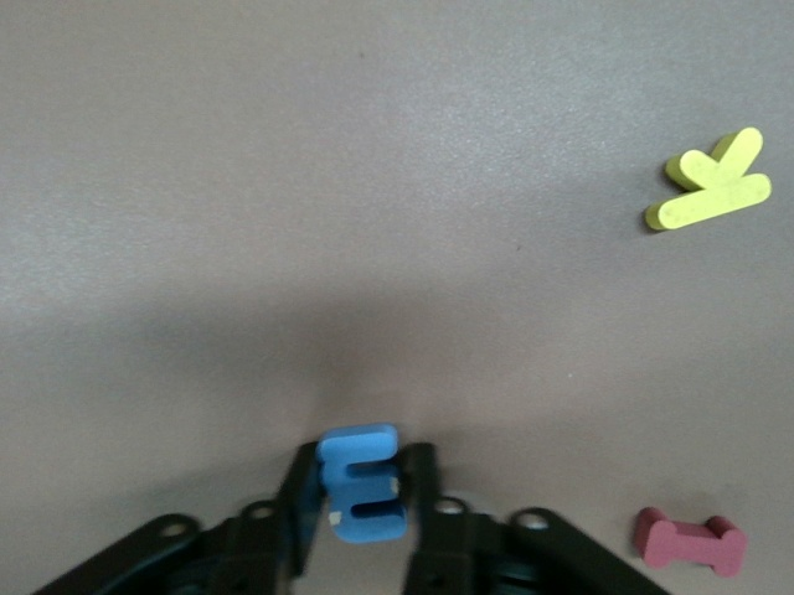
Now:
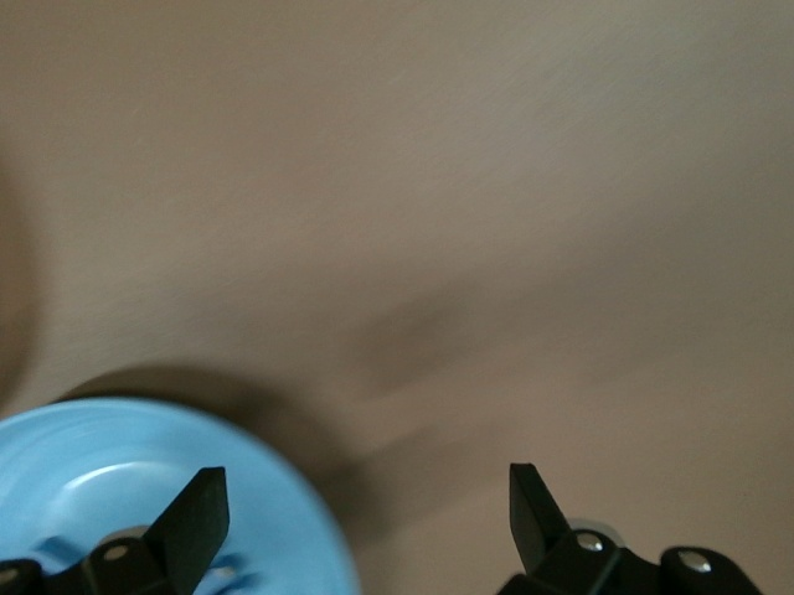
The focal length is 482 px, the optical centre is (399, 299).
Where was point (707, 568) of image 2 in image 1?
on the gripper
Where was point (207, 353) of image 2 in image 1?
out of view
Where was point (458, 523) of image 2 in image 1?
out of view
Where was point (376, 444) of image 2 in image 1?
out of view
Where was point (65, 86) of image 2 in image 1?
out of view
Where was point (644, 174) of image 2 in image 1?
out of view
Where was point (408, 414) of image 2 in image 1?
out of view
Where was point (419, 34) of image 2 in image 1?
out of view
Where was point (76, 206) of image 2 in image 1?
out of view
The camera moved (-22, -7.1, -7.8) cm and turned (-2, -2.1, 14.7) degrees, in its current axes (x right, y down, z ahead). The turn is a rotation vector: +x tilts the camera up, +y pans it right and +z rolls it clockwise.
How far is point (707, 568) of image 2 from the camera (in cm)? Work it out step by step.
Match in image 1: it moves with the camera, so can't triangulate
Estimated depth ≈ 9.2 cm
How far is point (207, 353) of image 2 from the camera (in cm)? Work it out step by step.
Match in image 1: out of view, so can't triangulate
Estimated depth ≈ 21.5 cm
